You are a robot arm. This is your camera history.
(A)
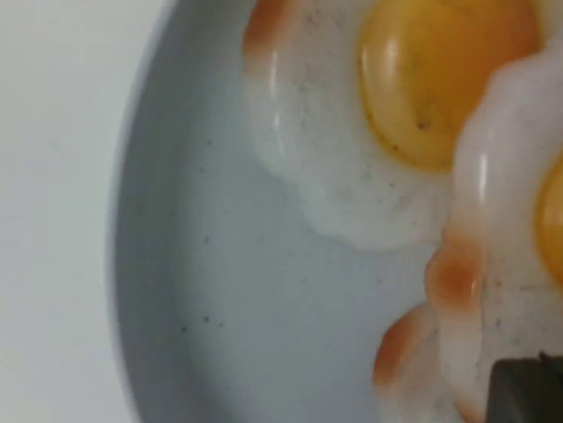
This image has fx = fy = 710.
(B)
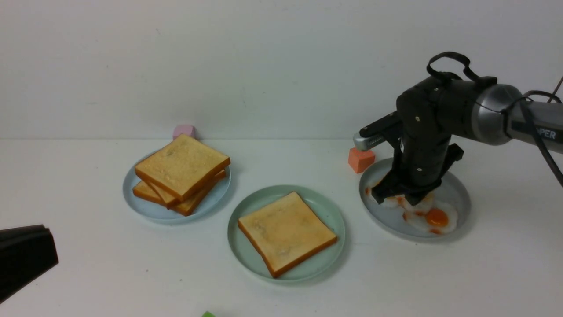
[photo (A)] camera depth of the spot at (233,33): 129 mm
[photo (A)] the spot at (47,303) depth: 139 mm
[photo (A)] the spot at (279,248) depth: 145 mm
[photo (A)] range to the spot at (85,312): 142 mm
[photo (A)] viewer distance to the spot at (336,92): 134 mm
